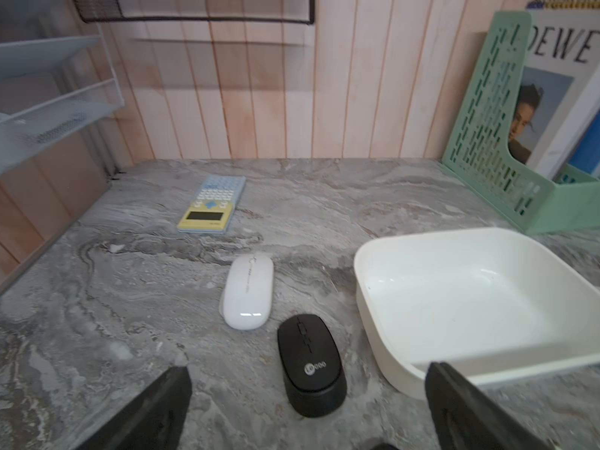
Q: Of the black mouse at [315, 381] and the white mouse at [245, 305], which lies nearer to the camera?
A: The black mouse.
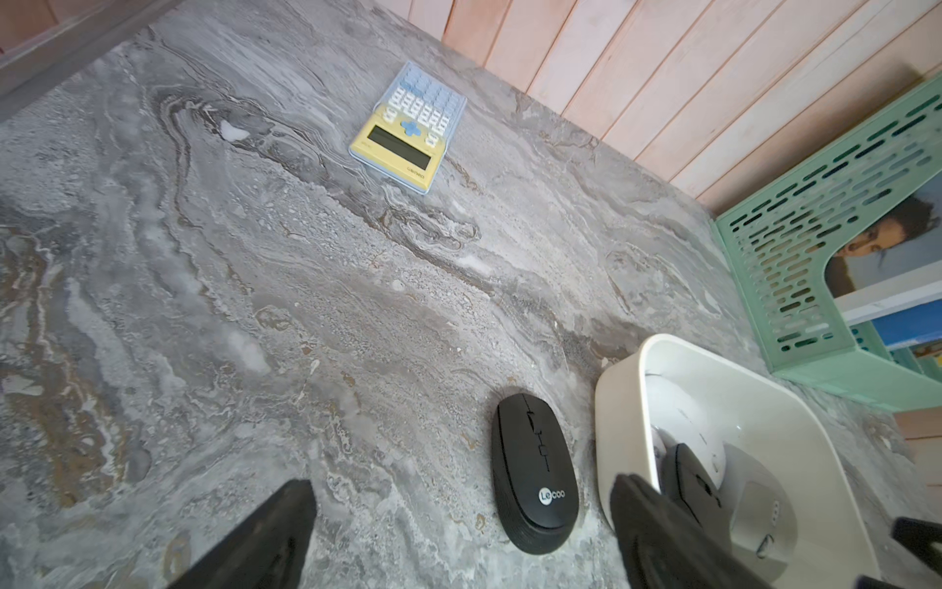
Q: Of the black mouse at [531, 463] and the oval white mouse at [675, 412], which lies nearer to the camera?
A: The black mouse.
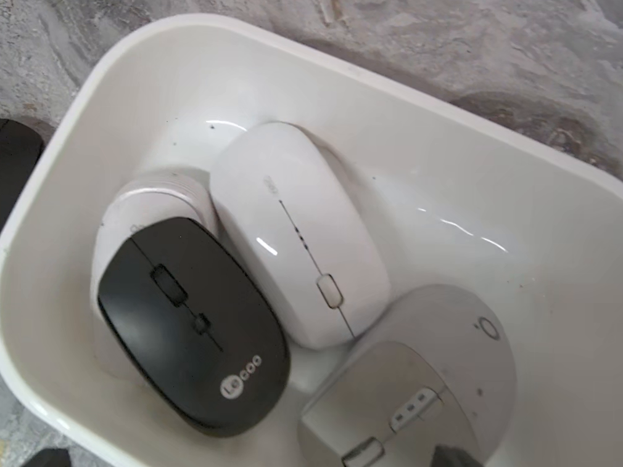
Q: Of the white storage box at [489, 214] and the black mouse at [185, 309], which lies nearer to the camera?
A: The black mouse.
